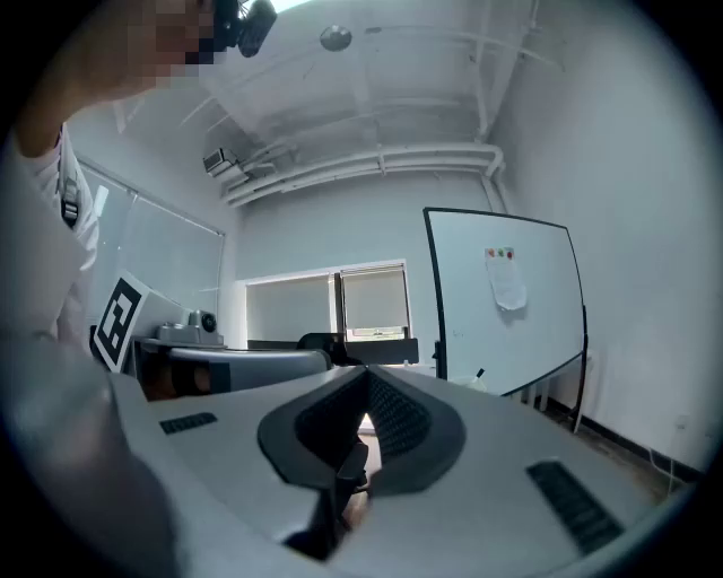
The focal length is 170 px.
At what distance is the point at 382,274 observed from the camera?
186.6cm

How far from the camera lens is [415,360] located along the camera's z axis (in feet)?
4.567

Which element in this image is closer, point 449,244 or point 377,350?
point 449,244

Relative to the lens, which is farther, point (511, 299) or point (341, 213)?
point (341, 213)

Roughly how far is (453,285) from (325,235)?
1.569 m

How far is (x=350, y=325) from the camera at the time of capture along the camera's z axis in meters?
1.855

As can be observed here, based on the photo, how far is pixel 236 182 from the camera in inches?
67.84

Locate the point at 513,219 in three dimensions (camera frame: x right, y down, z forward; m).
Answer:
(0.811, -0.362, 0.720)

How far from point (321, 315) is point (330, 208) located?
1.267m

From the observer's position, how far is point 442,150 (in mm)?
1393

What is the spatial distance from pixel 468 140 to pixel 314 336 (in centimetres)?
284.3

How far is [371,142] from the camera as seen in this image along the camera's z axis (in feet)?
5.650

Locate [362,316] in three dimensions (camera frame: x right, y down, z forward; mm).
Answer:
(-24, 338, 1851)

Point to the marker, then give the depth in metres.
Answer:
[480, 374], 0.559 metres

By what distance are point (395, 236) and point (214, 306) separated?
227.6 cm

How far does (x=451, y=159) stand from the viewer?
4.916 feet

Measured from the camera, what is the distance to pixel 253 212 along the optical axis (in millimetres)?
2113
